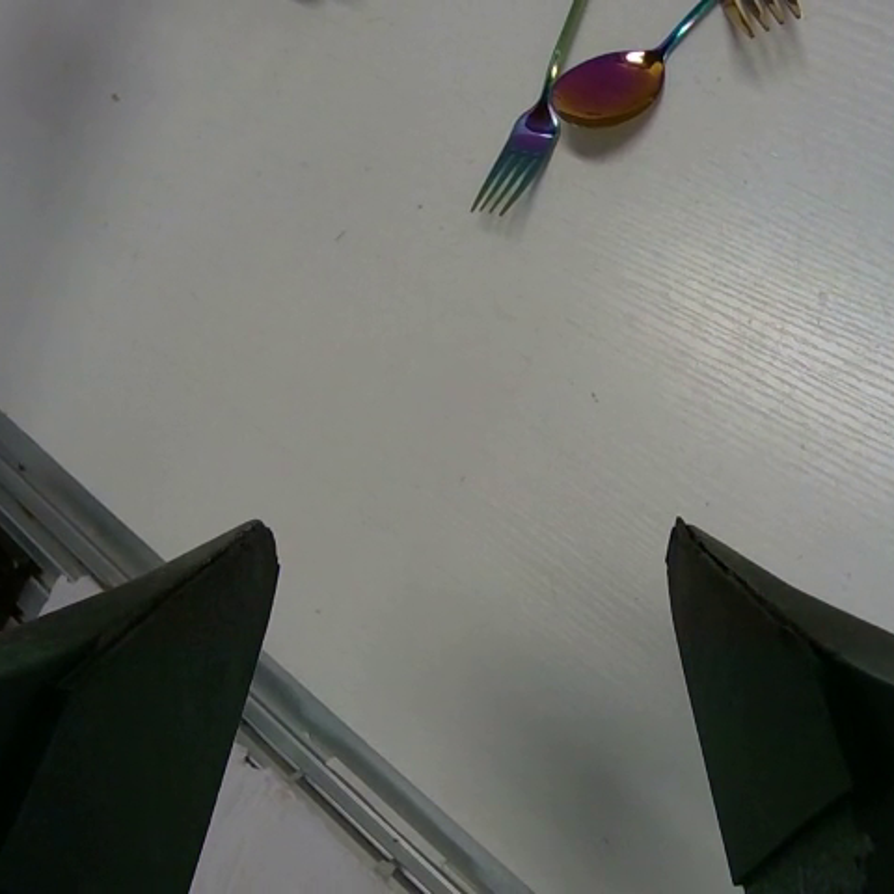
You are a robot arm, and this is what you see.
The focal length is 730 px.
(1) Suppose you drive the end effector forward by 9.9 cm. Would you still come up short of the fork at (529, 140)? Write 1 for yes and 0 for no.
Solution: 1
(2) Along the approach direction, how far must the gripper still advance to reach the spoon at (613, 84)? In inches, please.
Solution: 9.4 in
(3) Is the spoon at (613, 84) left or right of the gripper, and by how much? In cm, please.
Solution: right 5.3 cm
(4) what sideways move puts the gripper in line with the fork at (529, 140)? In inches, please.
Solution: right 0.7 in
